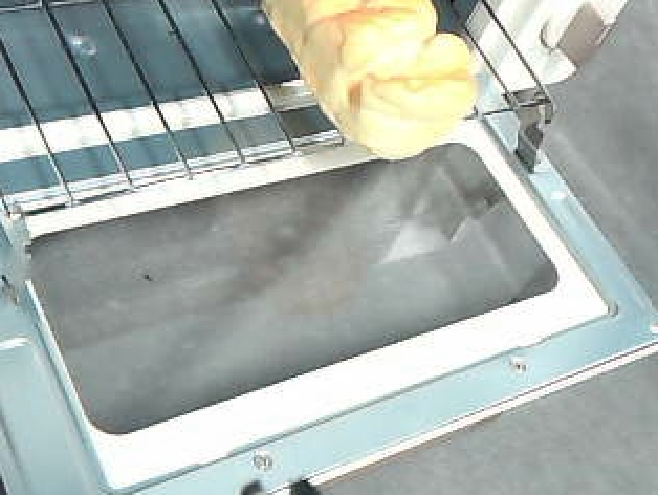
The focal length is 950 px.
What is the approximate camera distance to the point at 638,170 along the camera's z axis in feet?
1.813

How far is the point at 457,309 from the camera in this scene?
0.451 m

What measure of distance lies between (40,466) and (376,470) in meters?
0.144

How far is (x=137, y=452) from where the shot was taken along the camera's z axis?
1.040 feet

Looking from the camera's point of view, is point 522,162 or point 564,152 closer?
point 522,162

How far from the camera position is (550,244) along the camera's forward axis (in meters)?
0.442

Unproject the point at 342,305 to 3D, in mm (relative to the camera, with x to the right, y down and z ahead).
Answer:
(6, 26, 431)

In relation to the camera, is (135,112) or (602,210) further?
(602,210)

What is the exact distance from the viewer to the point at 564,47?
0.482 meters

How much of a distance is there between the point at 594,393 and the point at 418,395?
0.124m

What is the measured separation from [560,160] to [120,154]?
26.2 centimetres

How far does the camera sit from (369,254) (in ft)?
1.488

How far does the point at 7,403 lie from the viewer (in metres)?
0.310

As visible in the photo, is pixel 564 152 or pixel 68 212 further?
pixel 564 152

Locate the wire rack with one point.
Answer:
(141, 11)

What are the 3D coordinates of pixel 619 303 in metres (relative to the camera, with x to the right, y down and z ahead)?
(0.128, 0.025, 0.427)

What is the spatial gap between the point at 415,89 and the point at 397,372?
107 mm

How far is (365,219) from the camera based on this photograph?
465 millimetres
